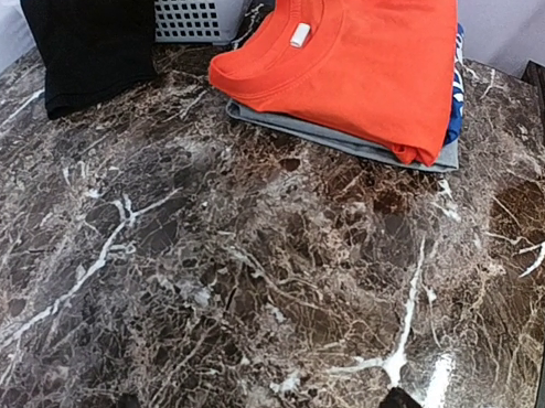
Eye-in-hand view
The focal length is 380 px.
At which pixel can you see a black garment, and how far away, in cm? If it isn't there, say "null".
(x=93, y=39), 38.1 cm
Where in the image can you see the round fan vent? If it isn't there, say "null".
null
